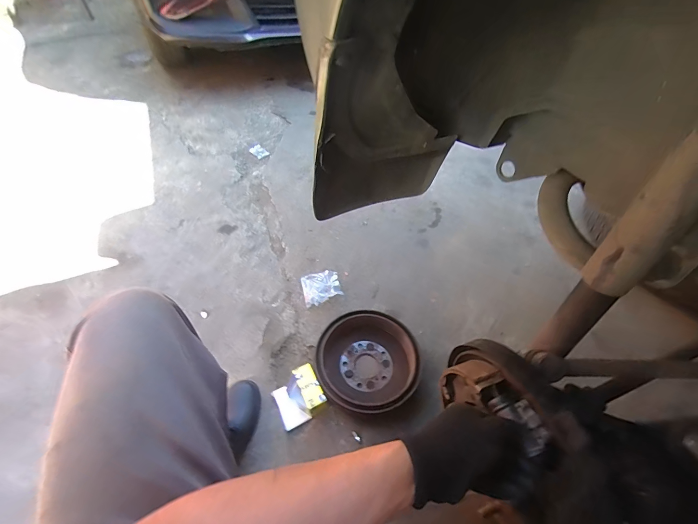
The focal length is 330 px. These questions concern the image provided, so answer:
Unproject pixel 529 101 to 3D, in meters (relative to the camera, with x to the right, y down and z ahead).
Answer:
(0.260, -0.231, 0.474)

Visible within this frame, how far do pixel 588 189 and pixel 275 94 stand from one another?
1.772m

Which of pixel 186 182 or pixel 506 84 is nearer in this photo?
pixel 506 84

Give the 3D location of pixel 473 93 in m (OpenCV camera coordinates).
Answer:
(0.182, -0.246, 0.479)

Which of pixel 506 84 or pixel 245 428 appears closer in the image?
pixel 506 84

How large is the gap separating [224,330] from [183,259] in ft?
1.045

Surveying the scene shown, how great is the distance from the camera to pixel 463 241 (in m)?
1.197

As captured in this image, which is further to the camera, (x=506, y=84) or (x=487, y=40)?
(x=506, y=84)

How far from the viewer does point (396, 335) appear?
91.3cm

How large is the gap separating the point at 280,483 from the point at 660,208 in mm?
445

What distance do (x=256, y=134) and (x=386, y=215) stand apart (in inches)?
32.47

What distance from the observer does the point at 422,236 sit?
4.020 feet

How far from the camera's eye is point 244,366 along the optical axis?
87.6cm

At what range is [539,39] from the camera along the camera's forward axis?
0.398m

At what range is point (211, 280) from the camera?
3.488ft

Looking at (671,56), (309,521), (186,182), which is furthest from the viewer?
(186,182)

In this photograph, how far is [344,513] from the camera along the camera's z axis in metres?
0.274

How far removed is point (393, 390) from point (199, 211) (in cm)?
92.5

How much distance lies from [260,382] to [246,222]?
60.2 centimetres

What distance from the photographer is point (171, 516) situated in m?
0.245

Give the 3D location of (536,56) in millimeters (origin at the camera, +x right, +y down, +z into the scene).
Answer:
(239, -261, 417)

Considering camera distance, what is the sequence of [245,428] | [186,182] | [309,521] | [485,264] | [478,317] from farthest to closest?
[186,182]
[485,264]
[478,317]
[245,428]
[309,521]

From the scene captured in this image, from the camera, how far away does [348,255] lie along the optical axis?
44.52 inches
